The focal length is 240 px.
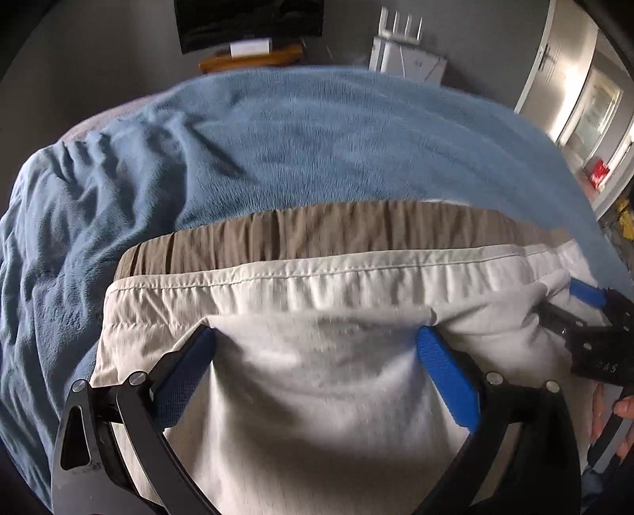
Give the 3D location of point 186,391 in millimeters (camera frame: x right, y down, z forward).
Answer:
(-52, 52, 76)

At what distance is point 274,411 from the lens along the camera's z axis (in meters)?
0.100

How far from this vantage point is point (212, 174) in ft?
0.752

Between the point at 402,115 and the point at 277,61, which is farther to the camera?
the point at 277,61

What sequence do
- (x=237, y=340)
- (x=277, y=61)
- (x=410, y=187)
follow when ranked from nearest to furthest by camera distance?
(x=237, y=340) → (x=410, y=187) → (x=277, y=61)

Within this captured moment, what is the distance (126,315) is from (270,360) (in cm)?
9.3

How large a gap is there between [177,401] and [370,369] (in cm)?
8.3

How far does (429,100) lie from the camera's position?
0.979ft

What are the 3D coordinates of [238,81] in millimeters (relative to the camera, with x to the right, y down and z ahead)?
(-123, -278, 295)

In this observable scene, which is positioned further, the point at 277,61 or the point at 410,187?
the point at 277,61

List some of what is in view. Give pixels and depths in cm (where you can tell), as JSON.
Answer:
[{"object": "dark TV", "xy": [249, 20]}, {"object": "taupe gathered band", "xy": [325, 234]}, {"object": "white router", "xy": [403, 47]}, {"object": "large off-white garment", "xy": [317, 380], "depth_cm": 10.1}, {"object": "doorway", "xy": [586, 99]}]

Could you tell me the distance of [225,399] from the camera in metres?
0.101

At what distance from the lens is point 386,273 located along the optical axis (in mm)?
108

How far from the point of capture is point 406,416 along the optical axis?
93 millimetres

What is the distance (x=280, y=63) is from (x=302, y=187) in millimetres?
944

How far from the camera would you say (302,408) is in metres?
0.100

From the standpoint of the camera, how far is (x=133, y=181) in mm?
222

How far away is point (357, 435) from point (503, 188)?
34.1 cm
